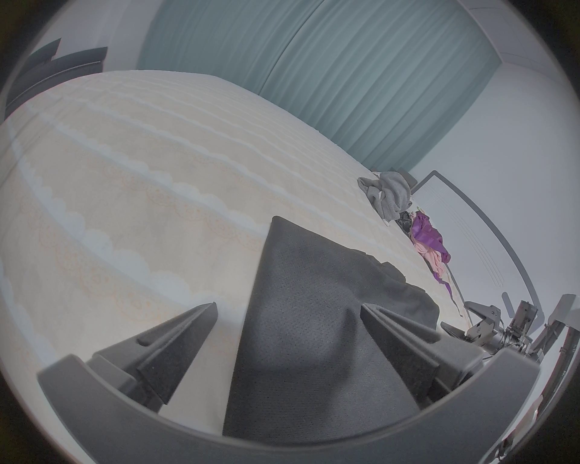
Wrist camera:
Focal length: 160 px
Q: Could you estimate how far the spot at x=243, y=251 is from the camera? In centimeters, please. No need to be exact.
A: 12 centimeters.
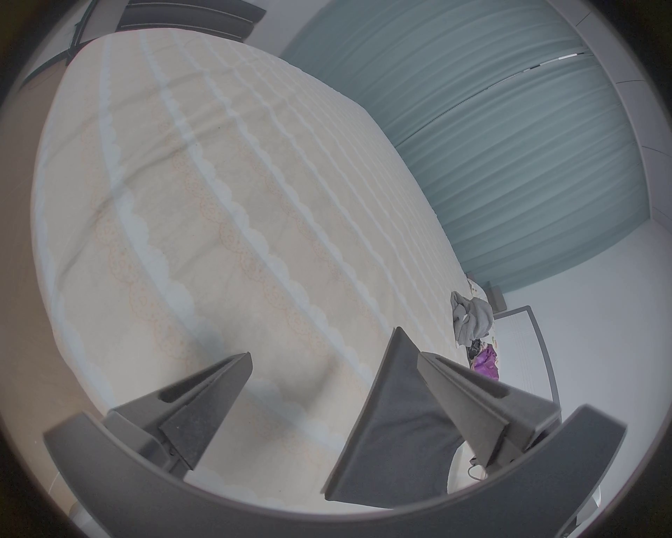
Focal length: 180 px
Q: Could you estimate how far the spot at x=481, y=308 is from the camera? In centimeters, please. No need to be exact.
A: 51 centimeters.
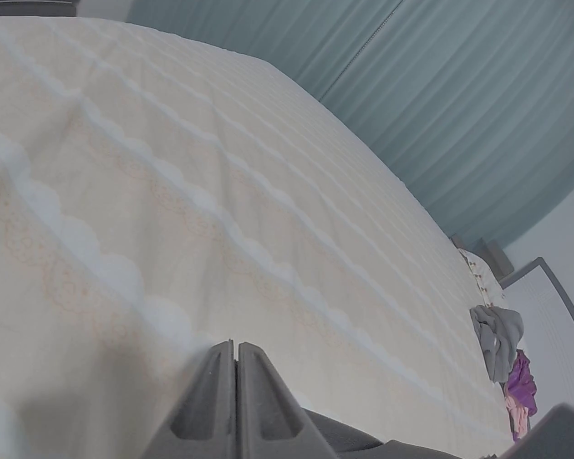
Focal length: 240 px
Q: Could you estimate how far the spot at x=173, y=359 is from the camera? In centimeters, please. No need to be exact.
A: 8 centimeters.
